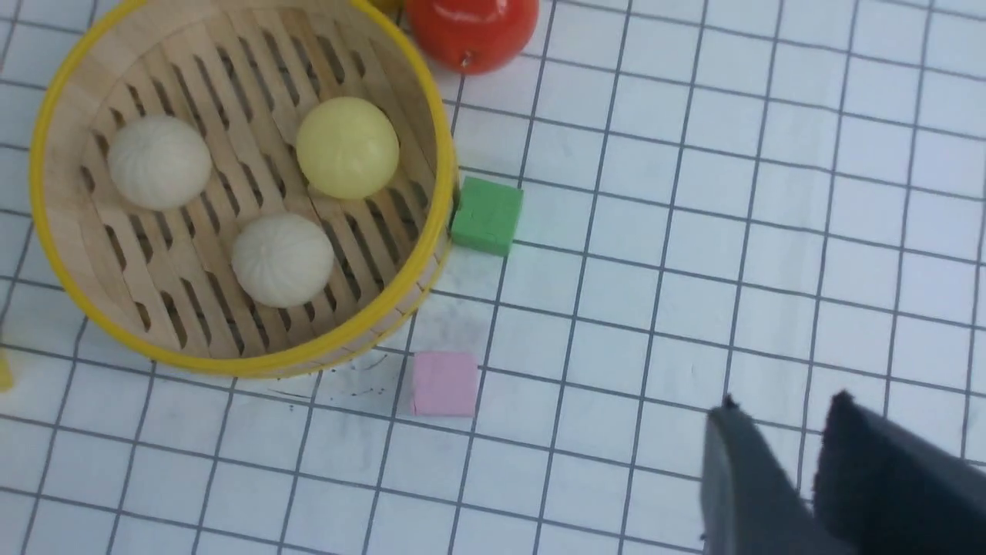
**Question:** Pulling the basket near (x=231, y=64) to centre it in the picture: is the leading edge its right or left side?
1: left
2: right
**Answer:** 2

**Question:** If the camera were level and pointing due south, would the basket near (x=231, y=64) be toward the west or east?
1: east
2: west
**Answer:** 1

